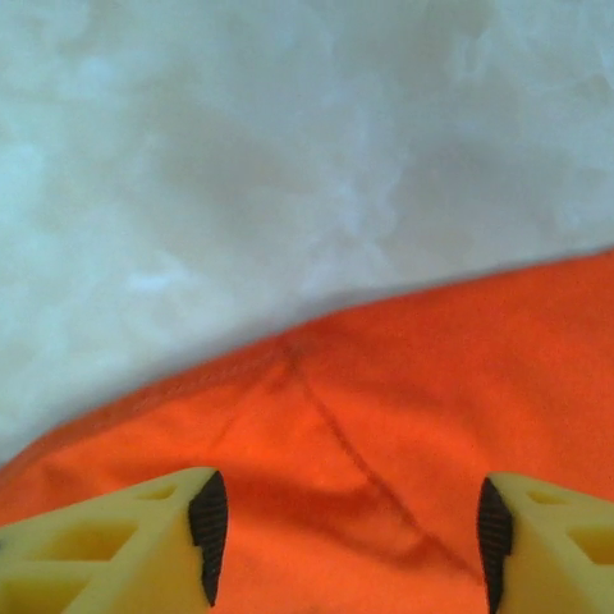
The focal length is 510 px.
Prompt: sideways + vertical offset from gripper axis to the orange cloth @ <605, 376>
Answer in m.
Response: 0.085 m to the right; 0.021 m down

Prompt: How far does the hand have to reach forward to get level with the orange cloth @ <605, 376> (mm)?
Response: 73 mm

